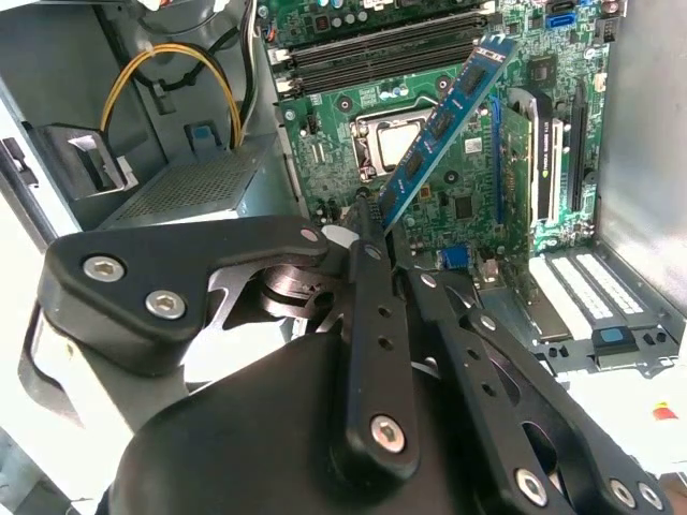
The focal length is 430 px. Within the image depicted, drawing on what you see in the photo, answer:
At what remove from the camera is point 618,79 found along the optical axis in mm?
301

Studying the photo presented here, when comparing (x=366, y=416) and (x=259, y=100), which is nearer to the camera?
(x=366, y=416)

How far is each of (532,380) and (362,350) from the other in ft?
0.16

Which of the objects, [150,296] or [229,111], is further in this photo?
[229,111]

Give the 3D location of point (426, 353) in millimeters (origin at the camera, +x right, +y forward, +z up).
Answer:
(20, 103, -24)

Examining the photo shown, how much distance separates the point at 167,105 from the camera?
0.34 metres

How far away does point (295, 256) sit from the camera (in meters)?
0.11

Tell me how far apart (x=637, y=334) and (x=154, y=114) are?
391 millimetres

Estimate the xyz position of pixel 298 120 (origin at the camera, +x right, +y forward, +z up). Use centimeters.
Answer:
(-3.4, 33.1, 10.4)

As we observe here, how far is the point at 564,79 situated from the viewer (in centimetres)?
31.1

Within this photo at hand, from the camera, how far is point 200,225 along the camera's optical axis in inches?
3.86

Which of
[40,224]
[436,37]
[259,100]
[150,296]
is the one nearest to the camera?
[150,296]

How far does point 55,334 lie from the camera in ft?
0.24

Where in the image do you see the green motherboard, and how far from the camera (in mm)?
(472, 205), 365 mm

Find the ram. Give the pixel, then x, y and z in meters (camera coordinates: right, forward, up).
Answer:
(446, 113), at (0.037, 0.151, 0.050)

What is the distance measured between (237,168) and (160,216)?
6.7 centimetres

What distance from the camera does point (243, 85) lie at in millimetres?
325

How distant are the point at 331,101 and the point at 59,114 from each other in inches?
7.00

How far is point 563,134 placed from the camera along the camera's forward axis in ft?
1.07
